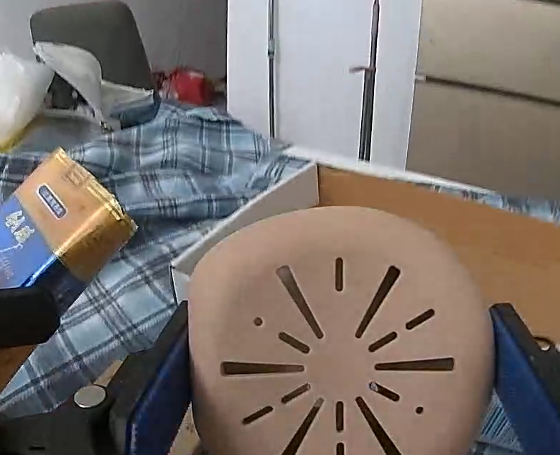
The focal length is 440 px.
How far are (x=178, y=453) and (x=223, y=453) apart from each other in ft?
0.287

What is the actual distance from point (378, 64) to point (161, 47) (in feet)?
6.947

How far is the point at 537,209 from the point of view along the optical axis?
39.0 centimetres

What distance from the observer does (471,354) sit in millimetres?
94

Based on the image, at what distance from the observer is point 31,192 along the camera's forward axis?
151 mm

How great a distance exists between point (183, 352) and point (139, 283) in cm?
21.1

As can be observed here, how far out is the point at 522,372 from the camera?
0.083 m

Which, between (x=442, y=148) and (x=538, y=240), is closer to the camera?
(x=538, y=240)

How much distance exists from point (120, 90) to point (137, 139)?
21.2cm

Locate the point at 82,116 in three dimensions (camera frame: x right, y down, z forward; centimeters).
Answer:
(-23.7, -12.4, 47.3)

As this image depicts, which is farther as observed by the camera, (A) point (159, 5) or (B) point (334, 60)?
(A) point (159, 5)

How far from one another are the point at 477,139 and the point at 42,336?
109.4cm

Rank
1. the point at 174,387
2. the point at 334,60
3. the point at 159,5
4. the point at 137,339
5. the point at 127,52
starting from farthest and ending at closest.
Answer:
1. the point at 159,5
2. the point at 334,60
3. the point at 127,52
4. the point at 137,339
5. the point at 174,387

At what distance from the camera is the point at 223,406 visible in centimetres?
9.6

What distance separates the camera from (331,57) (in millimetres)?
1618

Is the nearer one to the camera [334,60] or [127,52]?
[127,52]

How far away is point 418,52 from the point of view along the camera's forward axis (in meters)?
0.993

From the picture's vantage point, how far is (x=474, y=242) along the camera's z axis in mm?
326

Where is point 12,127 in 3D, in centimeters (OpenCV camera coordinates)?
(-28.3, -9.6, 39.2)

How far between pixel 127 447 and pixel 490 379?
0.271 feet

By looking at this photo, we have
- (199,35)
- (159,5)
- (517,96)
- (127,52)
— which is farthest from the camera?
(199,35)

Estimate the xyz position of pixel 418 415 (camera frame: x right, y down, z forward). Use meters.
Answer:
(0.031, 0.044, 0.092)

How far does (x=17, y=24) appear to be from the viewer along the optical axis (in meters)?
1.996
